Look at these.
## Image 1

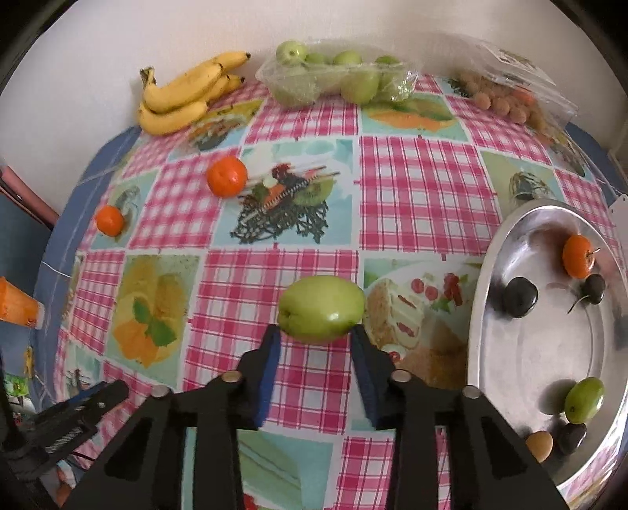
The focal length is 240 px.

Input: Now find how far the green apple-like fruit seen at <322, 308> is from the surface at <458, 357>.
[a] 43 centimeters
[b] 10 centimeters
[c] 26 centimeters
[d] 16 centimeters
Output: [b]
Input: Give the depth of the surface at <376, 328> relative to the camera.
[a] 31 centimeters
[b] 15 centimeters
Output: [b]
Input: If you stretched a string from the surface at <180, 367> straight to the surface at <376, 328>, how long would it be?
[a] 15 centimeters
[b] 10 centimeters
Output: [a]
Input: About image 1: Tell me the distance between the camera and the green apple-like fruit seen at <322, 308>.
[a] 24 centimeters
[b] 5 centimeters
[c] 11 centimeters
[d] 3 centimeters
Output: [c]
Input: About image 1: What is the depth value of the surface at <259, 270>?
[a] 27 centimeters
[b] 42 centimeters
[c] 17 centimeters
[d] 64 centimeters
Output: [c]
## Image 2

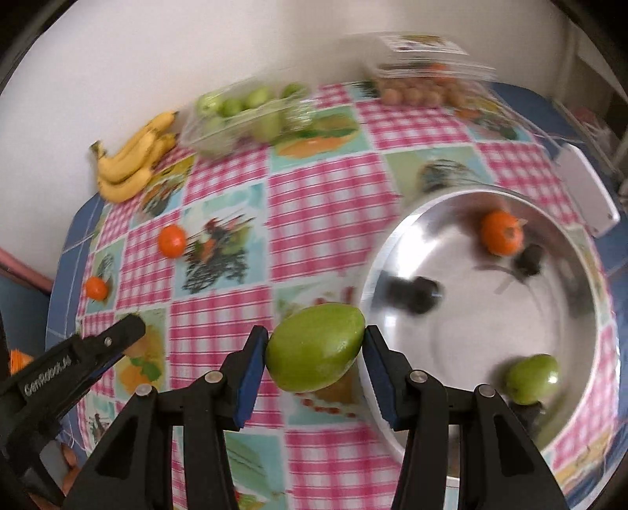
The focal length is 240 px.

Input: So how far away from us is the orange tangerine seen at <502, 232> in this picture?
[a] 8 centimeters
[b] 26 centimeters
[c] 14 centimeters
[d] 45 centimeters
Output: [c]
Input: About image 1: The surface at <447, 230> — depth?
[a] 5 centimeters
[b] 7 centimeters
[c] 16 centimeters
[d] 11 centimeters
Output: [c]
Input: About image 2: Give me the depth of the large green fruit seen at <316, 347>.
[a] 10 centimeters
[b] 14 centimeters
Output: [a]
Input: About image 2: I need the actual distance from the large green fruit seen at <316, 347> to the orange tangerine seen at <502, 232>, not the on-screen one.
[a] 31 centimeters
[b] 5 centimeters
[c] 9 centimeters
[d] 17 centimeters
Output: [d]
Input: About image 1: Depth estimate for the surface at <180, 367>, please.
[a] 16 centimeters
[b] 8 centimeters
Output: [a]
